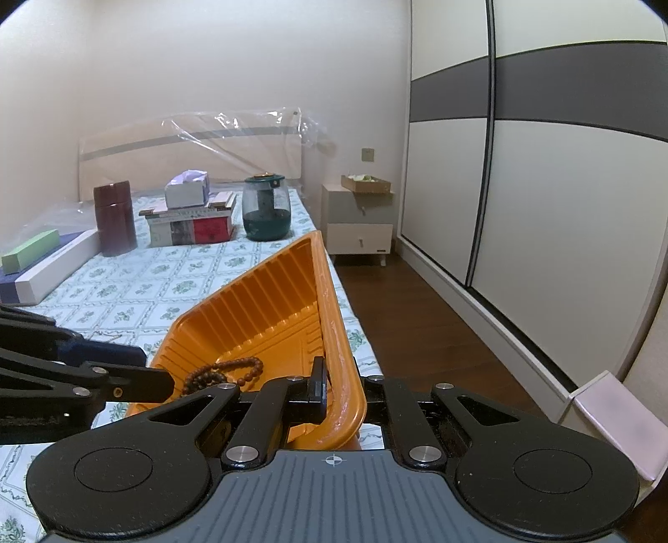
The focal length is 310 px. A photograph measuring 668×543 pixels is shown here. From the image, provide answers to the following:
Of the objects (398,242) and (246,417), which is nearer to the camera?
(246,417)

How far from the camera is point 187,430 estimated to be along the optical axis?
6.2cm

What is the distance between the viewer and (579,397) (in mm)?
521

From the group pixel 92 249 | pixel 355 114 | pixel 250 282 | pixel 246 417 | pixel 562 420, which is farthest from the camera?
pixel 355 114

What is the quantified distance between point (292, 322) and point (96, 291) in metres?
0.468

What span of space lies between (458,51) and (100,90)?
2297mm

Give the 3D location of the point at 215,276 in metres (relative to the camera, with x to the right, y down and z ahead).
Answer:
(-0.228, -0.024, 0.578)

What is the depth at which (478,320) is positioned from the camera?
132.2cm

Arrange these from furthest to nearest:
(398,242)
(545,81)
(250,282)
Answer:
1. (398,242)
2. (545,81)
3. (250,282)

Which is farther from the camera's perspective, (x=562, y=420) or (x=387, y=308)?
(x=387, y=308)

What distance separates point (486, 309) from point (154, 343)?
1294 millimetres

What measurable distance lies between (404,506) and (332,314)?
0.351ft

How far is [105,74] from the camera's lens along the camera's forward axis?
1.349 meters

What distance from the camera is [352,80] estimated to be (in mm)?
1745

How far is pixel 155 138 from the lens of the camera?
1.616 m

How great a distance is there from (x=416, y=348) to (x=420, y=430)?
1269 mm

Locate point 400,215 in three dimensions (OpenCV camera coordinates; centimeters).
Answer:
(48.3, -52.9, 218.5)

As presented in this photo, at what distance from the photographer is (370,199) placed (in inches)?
70.48

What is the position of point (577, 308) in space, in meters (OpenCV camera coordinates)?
(0.810, 0.067, 0.805)

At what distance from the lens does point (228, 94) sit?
1.646 m

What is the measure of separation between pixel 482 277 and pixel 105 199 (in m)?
1.484

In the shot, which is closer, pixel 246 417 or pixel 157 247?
pixel 246 417

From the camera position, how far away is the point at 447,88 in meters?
1.367
